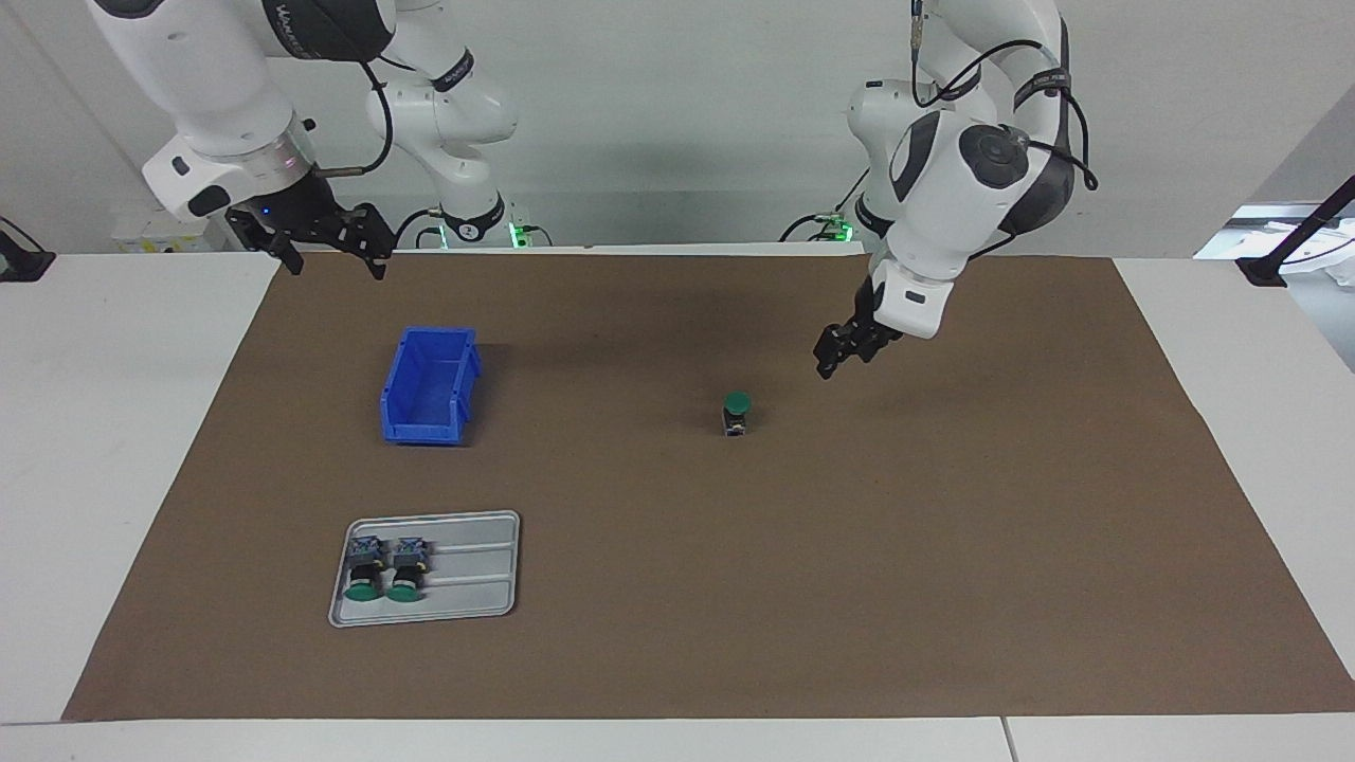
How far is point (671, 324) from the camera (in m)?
1.147
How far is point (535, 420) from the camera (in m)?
1.024
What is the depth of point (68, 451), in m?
0.981
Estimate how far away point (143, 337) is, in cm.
110.4
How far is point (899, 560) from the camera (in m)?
0.902
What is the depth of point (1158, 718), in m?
0.795
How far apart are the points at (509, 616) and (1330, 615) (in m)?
1.097
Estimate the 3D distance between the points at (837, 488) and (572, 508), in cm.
39.2
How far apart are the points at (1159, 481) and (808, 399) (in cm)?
53.7
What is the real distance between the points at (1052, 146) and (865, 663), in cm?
63.5
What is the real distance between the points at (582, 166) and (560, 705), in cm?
142.3
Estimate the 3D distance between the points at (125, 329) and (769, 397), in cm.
110.0
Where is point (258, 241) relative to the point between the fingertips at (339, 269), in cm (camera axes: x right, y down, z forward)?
-5.7, -2.0, -5.3
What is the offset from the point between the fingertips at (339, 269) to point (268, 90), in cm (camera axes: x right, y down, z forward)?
5.6, -10.5, -21.7
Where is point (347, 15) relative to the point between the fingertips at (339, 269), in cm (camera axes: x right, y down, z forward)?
12.1, -16.3, -22.0
